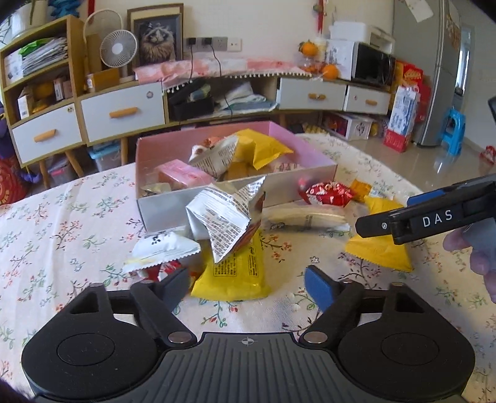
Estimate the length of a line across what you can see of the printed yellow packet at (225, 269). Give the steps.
Physical size: about 5.2 cm
Opposite edges: (202, 274), (263, 263)
Size in the image = sqrt((263 - 202)^2 + (274 - 263)^2) = 62 px
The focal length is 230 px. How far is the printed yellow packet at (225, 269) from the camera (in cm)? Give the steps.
Depth = focal length * physical size / size in the image = 230 * 5.2 / 62 = 19.3 cm
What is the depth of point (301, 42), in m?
1.145
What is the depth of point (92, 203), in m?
0.286
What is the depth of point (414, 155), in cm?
140.2
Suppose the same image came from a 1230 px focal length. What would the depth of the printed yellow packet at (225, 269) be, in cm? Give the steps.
Depth = focal length * physical size / size in the image = 1230 * 5.2 / 62 = 103.2 cm
